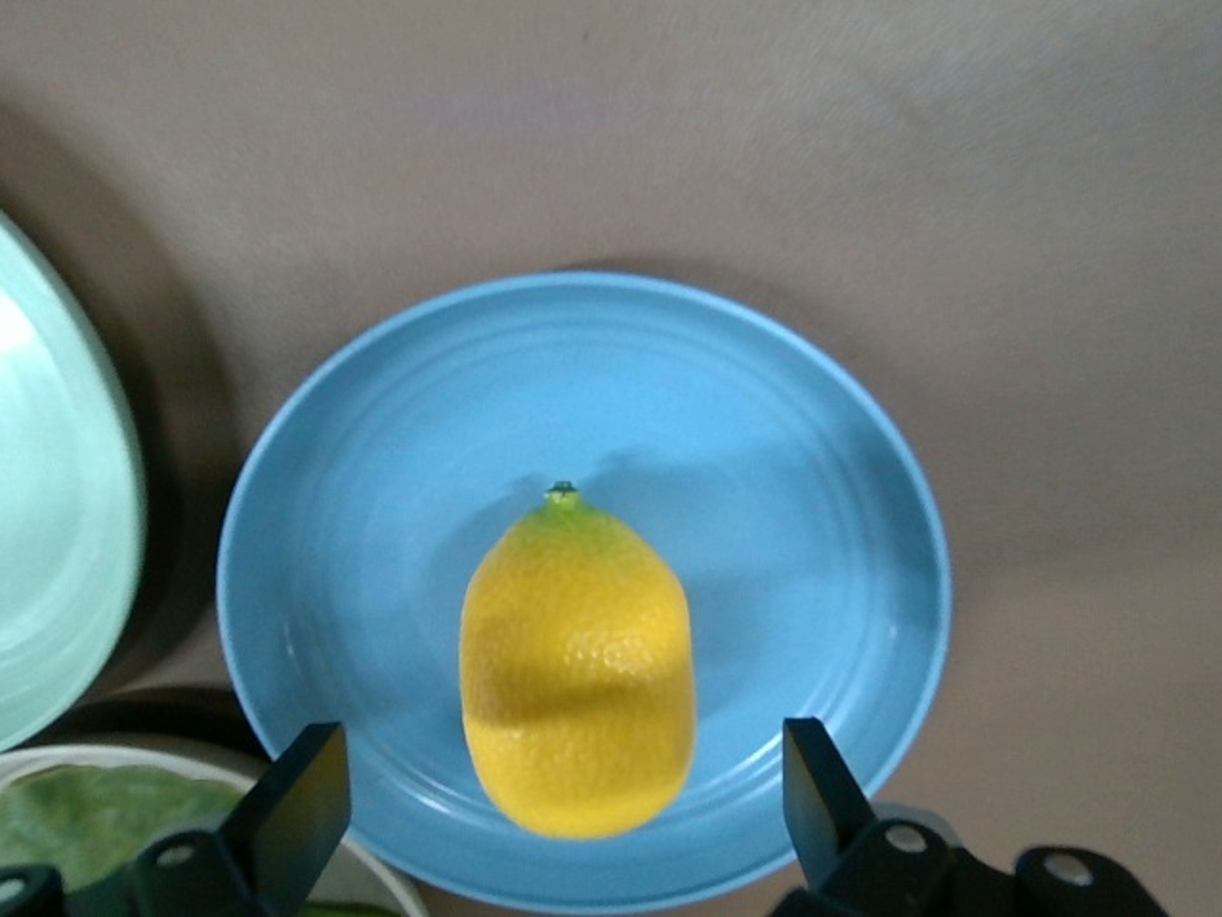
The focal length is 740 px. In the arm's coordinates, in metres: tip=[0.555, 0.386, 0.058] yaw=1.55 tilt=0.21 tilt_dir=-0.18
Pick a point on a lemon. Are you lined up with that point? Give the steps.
Lemon: at (573, 661)
Where the gripper would land: (567, 730)
Offset right in the picture ≈ 0.002 m
Offset up in the picture ≈ 0.015 m
Picture right, in the arm's axes = (cos(yaw), sin(yaw)) = (cos(1.55), sin(1.55)) = (0.021, 1.000)
Picture up, in the arm's axes = (-sin(yaw), cos(yaw)) = (-1.000, 0.021)
Move = offset right · picture right + offset up · picture up = 0.002 · (0.021, 1.000) + 0.015 · (-1.000, 0.021) = (-0.015, 0.002) m
Target = tip + move = (0.555, 0.386) + (-0.015, 0.002) = (0.540, 0.388) m
Distance to move = √((-0.015)² + 0.002²) = 0.015 m
Lined up (within 0.02 m)? 0.015 < 0.02, so yes
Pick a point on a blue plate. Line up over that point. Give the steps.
Blue plate: at (380, 478)
Where the gripper would land: (567, 730)
Offset right in the picture ≈ -0.054 m
Offset up in the picture ≈ 0.041 m
Picture right, in the arm's axes = (cos(yaw), sin(yaw)) = (cos(1.55), sin(1.55)) = (0.021, 1.000)
Picture up, in the arm's axes = (-sin(yaw), cos(yaw)) = (-1.000, 0.021)
Move = offset right · picture right + offset up · picture up = -0.054 · (0.021, 1.000) + 0.041 · (-1.000, 0.021) = (-0.042, -0.053) m
Target = tip + move = (0.555, 0.386) + (-0.042, -0.053) = (0.513, 0.333) m
Distance to move = √((-0.042)² + (-0.053)²) = 0.068 m
Already lined up (within 0.02 m)? 0.068 ≥ 0.02, so no
